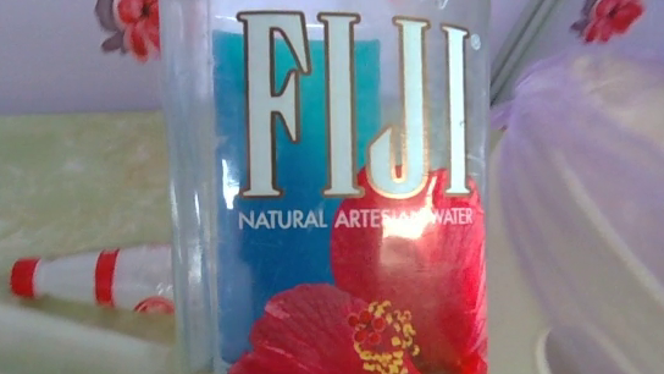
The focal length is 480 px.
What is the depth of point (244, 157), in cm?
6.4
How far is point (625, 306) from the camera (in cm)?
13.8
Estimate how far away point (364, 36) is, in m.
0.066
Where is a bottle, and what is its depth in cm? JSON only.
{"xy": [325, 45], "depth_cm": 6.5}
